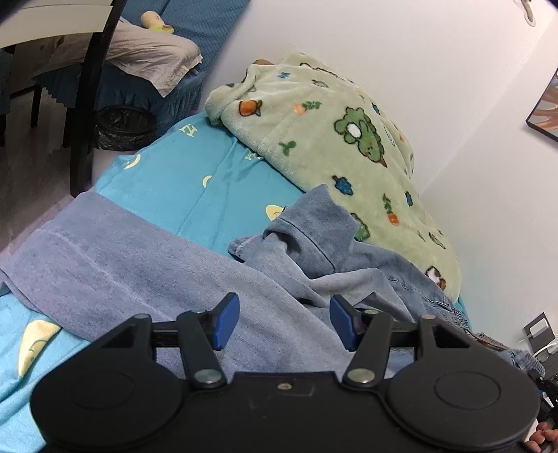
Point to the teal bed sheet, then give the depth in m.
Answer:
(195, 181), 0.413 m

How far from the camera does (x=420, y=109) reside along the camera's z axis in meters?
0.992

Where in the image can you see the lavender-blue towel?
(121, 257)

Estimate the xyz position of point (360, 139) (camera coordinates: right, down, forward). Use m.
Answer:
(0.201, -0.267, 0.638)

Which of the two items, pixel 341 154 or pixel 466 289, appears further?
pixel 466 289

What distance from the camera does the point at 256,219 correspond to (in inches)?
16.79

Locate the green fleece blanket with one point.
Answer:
[334,139]

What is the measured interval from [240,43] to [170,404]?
1243 millimetres

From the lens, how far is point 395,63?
2.888 ft

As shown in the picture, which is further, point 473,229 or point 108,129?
point 473,229

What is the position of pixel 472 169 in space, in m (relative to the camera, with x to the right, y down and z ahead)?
(0.875, -0.325, 0.954)

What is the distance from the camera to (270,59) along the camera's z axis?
93.4cm

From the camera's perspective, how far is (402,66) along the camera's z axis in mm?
880

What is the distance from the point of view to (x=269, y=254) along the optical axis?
0.284m

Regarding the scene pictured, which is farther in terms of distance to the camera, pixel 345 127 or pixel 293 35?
pixel 293 35

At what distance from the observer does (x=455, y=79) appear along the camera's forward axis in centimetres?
85.6

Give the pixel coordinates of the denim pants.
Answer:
[348,265]

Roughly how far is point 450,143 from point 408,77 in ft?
1.323

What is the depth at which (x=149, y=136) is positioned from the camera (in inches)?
26.42

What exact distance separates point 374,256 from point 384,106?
2.882ft

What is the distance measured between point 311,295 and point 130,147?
0.681 m
